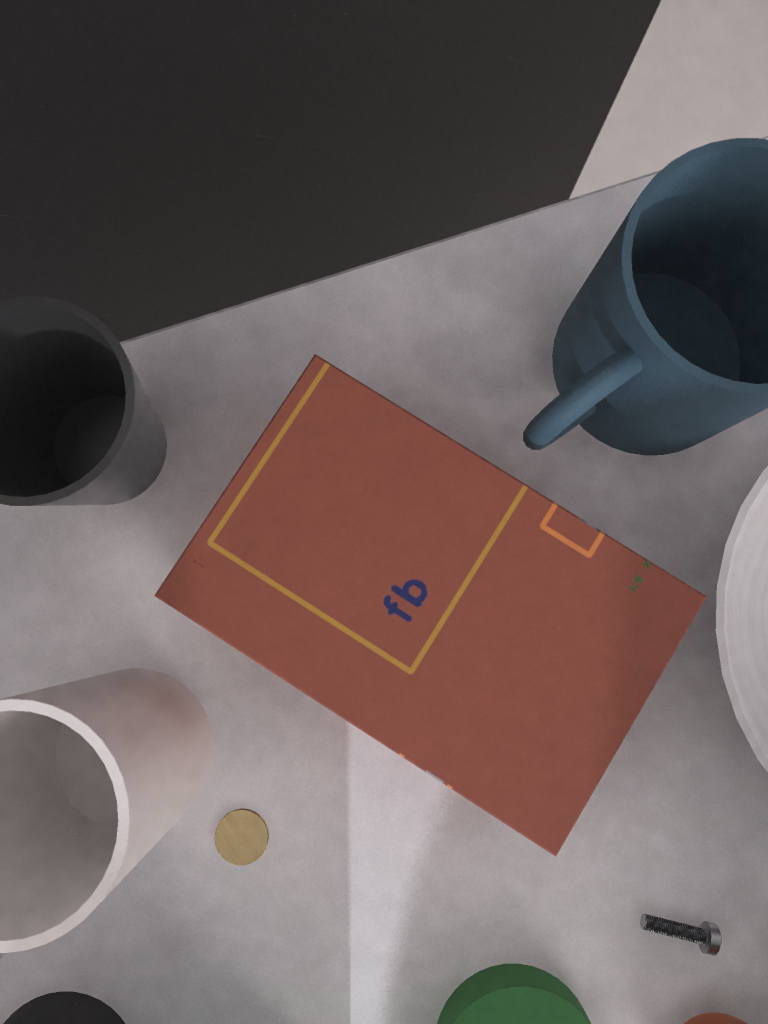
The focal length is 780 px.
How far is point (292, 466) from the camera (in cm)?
26.9
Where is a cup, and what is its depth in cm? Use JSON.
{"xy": [71, 410], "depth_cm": 33.1}
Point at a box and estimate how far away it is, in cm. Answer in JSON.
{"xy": [433, 602], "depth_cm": 26.4}
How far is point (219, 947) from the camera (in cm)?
31.0
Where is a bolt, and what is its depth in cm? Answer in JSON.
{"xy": [686, 932], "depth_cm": 30.4}
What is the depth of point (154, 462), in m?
0.313
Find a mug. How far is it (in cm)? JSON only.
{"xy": [685, 301], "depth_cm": 33.9}
